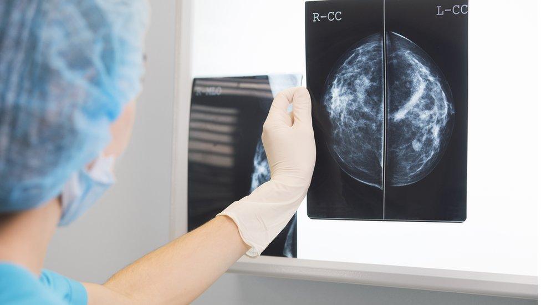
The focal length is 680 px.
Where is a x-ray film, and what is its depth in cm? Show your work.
Pixel: (231, 148)
Opposite edges: (231, 78), (263, 254)
Size in pixels = sqrt((263 - 231)^2 + (254 - 78)^2) = 179 px
Real size ≈ 25.9 cm
Distance = focal length * real size / size in pixels = 680 * 25.9 / 179 = 98.4 cm
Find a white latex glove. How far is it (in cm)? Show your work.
Pixel: (284, 172)
Opposite edges: (253, 255), (304, 89)
Size in pixels = sqrt((304 - 253)^2 + (255 - 89)^2) = 174 px
Real size ≈ 23.2 cm
Distance = focal length * real size / size in pixels = 680 * 23.2 / 174 = 90.7 cm
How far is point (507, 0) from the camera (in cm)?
88.1
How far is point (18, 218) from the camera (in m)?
0.627
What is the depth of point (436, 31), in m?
0.903
